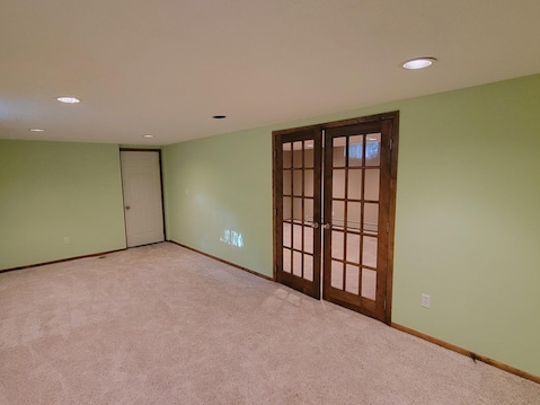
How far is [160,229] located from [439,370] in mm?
5636

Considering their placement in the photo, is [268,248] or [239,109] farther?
[268,248]

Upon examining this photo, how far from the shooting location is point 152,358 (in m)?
2.41

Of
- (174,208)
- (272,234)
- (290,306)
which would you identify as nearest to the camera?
(290,306)

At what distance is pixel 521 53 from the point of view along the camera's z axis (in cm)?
171

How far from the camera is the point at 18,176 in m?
4.53

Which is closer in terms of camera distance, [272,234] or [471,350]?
[471,350]

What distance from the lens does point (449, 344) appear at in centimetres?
265

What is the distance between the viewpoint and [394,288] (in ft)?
9.68

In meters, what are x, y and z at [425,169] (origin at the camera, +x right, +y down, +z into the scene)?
(1.33, -0.28, 2.66)

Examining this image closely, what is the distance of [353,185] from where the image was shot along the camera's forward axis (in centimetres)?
407

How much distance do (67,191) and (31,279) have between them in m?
1.59

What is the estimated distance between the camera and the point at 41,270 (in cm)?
460

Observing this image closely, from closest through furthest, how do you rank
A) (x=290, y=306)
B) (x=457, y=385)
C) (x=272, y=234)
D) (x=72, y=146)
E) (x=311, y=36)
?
1. (x=311, y=36)
2. (x=457, y=385)
3. (x=290, y=306)
4. (x=272, y=234)
5. (x=72, y=146)

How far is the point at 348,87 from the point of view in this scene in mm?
2244

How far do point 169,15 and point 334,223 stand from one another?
2.80 m

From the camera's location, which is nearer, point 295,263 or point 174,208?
point 295,263

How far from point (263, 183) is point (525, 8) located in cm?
311

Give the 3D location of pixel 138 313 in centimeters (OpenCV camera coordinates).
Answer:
(-147, 123, 318)

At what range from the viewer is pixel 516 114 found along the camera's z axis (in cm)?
220

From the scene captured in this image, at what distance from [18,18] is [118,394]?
227 cm

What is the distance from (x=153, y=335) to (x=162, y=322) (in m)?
0.25

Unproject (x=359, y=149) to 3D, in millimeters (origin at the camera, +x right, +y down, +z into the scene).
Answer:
(937, -565, 3240)
